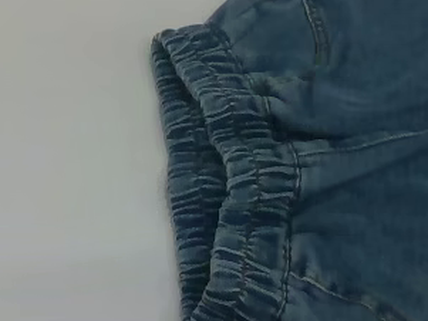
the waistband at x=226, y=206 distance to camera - 49 centimeters
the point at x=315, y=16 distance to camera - 60 centimeters
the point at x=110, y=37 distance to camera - 63 centimeters
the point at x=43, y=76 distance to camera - 60 centimeters
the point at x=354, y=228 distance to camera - 49 centimeters
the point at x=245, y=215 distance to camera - 49 centimeters
